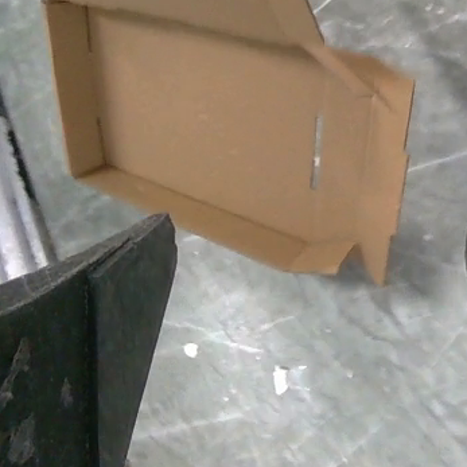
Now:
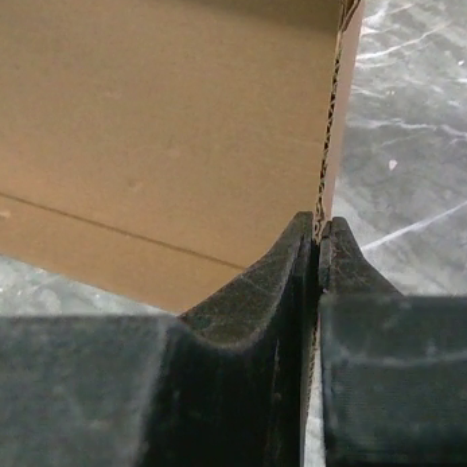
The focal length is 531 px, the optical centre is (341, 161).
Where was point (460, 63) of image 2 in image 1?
out of view
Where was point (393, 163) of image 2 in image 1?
out of view
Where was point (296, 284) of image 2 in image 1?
on the gripper
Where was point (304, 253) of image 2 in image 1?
on the gripper
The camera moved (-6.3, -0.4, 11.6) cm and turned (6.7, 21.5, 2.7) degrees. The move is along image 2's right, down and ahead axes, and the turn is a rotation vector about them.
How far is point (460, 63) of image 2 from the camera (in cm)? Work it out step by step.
In image 1: out of view, so can't triangulate
Depth ~ 29.3 cm
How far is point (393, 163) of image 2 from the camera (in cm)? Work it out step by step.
In image 1: out of view, so can't triangulate
Depth ~ 26.4 cm
